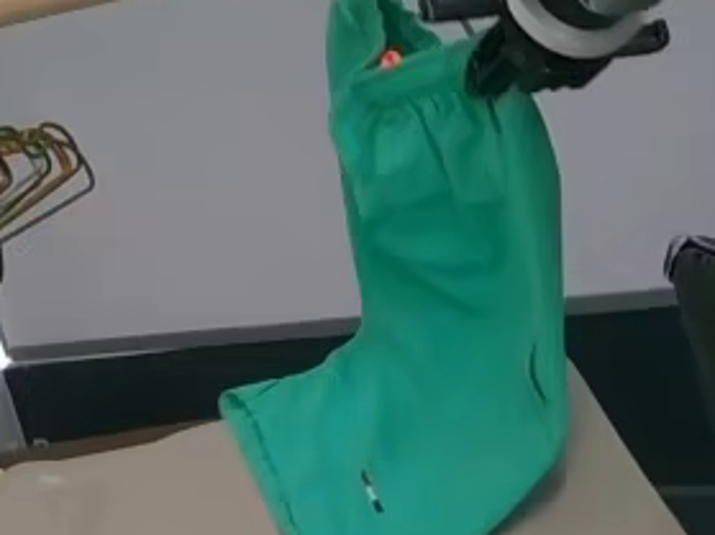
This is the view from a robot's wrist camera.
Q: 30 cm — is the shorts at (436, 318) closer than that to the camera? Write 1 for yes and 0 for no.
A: 0
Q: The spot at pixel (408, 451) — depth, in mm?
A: 581 mm
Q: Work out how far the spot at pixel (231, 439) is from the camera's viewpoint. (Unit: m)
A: 0.651 m
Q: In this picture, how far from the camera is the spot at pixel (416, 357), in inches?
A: 25.1 in
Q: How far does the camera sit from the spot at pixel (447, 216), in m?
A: 0.591 m
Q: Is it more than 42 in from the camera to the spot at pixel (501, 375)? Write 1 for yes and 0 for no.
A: 0
